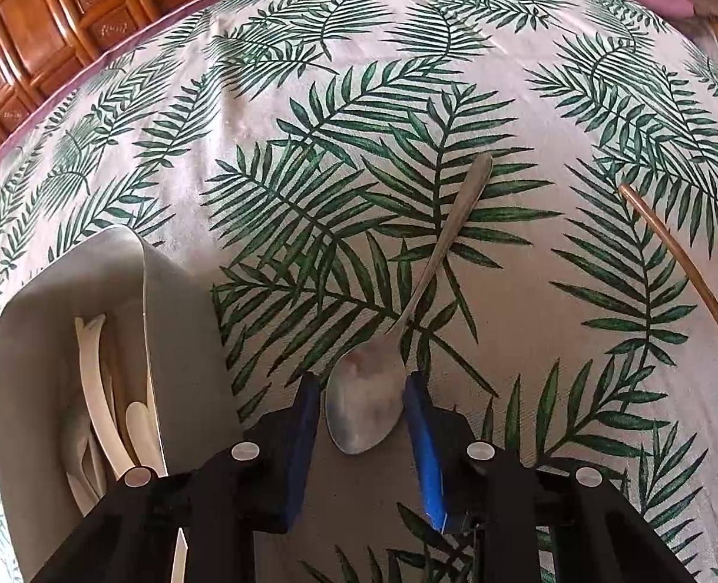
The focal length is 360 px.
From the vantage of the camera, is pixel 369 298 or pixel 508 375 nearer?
pixel 508 375

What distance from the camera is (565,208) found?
146 millimetres

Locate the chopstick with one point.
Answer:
[707,292]

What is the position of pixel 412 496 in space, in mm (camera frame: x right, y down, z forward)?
(19, 73, 114)

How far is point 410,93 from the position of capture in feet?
0.623

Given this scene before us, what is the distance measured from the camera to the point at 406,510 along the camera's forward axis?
0.113m

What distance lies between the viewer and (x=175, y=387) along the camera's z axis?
0.099 metres

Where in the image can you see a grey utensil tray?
[40, 363]

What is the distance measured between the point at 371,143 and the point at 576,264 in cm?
11.5

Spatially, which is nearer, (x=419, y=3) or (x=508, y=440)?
(x=508, y=440)

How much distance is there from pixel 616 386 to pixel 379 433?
0.316ft

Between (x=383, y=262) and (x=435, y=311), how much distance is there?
0.099 ft

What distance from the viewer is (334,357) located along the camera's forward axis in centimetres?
13.9

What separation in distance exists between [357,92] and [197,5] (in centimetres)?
84.5

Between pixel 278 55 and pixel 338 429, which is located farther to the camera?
pixel 278 55

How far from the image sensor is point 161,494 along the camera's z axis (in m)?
0.064

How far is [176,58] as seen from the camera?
0.916 ft

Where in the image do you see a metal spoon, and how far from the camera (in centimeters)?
(399, 328), 13.9 centimeters

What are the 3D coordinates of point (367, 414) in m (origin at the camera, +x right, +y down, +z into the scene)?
(0.003, 0.045, 0.127)

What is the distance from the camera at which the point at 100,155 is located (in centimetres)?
23.5
